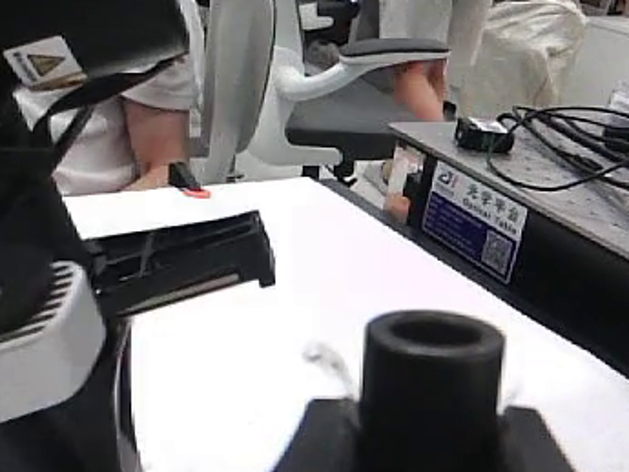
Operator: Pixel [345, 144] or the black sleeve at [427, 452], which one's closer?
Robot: black sleeve at [427, 452]
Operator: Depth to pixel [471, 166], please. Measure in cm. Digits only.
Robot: 75.1
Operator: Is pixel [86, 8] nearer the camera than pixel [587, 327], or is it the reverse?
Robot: pixel [86, 8]
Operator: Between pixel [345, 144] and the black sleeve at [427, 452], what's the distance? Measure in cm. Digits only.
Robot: 188.0
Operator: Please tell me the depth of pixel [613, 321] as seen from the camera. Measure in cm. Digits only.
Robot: 63.1
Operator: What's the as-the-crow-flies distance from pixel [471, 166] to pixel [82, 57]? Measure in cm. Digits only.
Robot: 57.0
